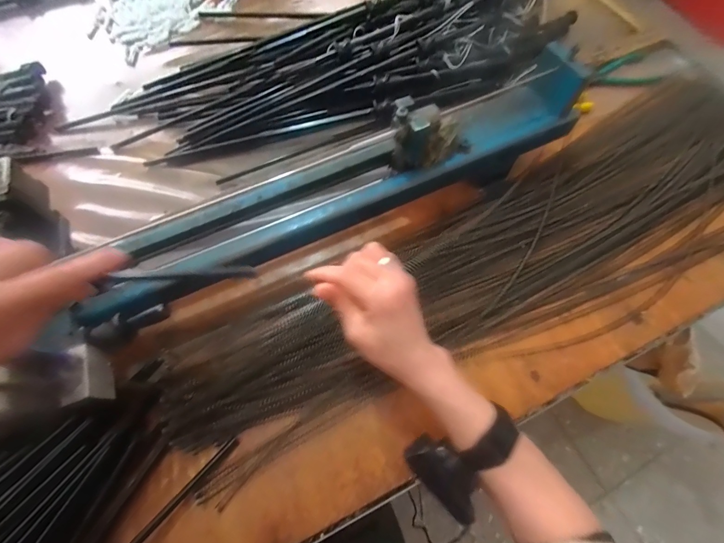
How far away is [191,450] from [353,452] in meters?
0.177

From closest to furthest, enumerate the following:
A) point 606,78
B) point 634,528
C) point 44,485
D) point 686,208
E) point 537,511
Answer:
point 537,511
point 44,485
point 686,208
point 606,78
point 634,528

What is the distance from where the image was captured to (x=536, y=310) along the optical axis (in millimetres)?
419

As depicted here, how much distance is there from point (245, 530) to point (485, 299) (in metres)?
0.371

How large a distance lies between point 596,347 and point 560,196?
0.220 metres

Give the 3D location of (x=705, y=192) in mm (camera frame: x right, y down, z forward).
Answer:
(480, -111, 458)

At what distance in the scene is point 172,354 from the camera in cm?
41.4

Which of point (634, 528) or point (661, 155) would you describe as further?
point (634, 528)

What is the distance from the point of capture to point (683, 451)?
0.916 meters

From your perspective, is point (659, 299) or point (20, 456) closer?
point (20, 456)

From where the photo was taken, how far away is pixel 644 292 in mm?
423

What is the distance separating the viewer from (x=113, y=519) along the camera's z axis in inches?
13.37

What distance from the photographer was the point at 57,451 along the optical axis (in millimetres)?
354

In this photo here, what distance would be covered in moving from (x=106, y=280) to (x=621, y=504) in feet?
4.181

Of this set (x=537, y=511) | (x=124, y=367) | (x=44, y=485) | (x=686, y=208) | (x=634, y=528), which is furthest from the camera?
(x=634, y=528)

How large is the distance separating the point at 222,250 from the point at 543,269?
41.8 centimetres

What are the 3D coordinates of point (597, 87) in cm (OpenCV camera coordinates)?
(40.4, -31.6, 56.3)

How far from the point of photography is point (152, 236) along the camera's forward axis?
38.8cm

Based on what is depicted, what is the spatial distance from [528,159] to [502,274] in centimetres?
20.9

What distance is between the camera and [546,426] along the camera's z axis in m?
0.966

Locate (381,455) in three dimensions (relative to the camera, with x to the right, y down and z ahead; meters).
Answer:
(0.022, 0.204, 0.367)

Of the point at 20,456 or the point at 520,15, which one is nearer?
the point at 20,456

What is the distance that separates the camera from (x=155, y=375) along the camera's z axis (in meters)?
0.405
